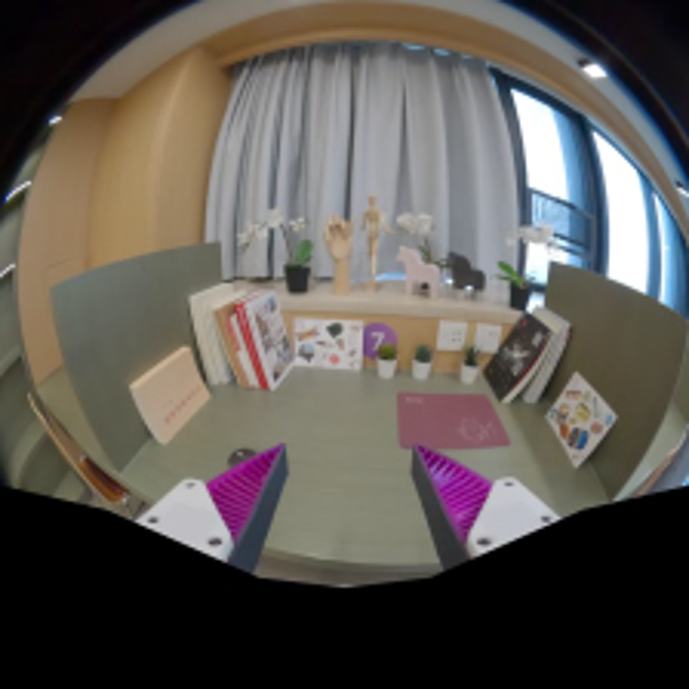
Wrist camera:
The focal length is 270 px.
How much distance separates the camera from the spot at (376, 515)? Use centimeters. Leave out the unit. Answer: 37.0
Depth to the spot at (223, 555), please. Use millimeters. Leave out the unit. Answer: 55
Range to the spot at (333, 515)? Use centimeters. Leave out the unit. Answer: 37.1
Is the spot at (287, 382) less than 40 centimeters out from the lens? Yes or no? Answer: no
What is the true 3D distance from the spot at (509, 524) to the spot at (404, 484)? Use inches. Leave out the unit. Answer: 16.4
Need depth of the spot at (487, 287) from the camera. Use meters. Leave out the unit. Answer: 1.036
